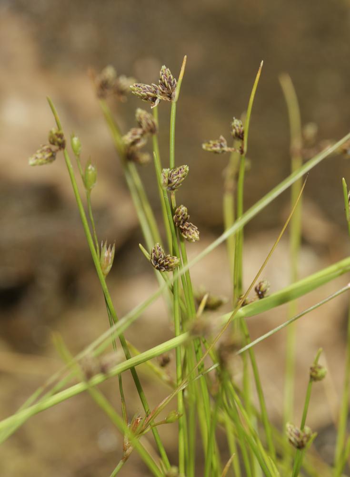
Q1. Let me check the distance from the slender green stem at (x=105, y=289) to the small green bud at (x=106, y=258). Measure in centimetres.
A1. 0.5 centimetres

